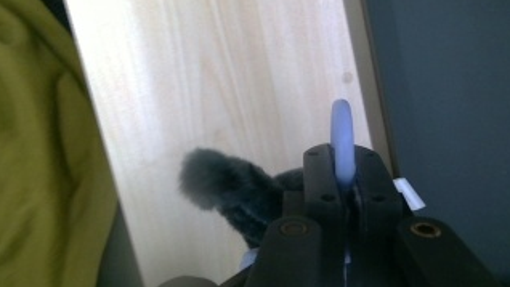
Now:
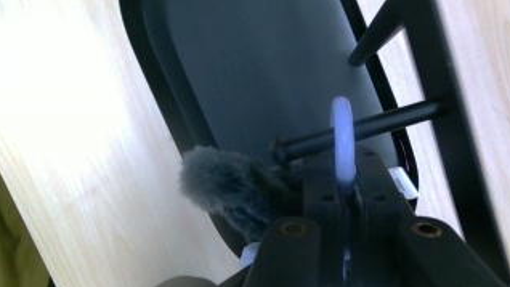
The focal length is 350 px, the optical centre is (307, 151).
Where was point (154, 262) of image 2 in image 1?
hidden
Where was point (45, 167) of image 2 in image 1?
[156, 94]
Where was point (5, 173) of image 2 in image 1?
[98, 93]
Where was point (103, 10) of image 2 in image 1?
out of view
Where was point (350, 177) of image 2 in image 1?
on the gripper
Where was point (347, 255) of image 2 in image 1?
on the gripper
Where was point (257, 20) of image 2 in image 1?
out of view
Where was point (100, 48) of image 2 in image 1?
out of view
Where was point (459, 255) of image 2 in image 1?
on the gripper
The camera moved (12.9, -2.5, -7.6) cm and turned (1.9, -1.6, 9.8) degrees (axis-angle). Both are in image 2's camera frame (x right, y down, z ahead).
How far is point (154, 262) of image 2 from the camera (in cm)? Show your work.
Same point in image 1: hidden, so can't triangulate
Estimated depth ~ 29.4 cm
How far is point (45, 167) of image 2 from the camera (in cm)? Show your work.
Same point in image 1: (156, 94)
Lens distortion: small
Without the rotation = (156, 94) rotated by (-1.9, 1.6, -9.8) degrees = (162, 132)
Parallax in x = 162 - 45 = 117 px
Pixels from centre = 162 - 307 = -145 px
Depth = (focal length * move right - pixels from centre * move ahead) / parallax = (350 * 12.9 - (-145) * (-7.6)) / 117 = (4515 - 1102) / 117 = 3413 / 117 = 29.2 cm
